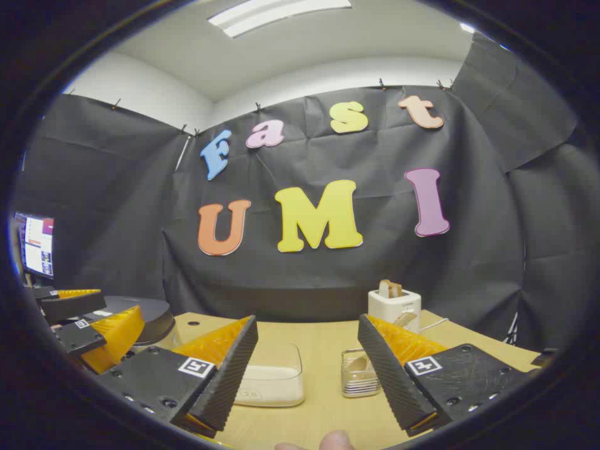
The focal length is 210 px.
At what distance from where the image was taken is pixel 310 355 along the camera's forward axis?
1.599 ft

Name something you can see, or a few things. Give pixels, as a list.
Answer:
- chopstick holder (359, 378)

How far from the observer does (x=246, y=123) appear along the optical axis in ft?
3.739

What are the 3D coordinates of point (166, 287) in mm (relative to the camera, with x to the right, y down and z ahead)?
(-827, 409, 1018)

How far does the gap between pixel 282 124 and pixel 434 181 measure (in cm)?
84.0

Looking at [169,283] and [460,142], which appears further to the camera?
[169,283]

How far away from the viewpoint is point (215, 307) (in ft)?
2.990

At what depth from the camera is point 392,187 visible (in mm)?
767

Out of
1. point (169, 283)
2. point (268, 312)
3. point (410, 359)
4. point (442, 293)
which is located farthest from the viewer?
point (169, 283)

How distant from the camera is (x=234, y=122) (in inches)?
46.58

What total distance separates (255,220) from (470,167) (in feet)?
3.337

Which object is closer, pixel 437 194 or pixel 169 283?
pixel 437 194

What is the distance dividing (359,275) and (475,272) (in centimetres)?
50.8

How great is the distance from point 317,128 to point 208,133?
0.814 metres

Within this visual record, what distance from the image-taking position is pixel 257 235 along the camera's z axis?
0.909m

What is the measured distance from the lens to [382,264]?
2.384ft

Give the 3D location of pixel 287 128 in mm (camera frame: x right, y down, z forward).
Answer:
(-69, -605, 1022)

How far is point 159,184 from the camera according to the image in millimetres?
1056
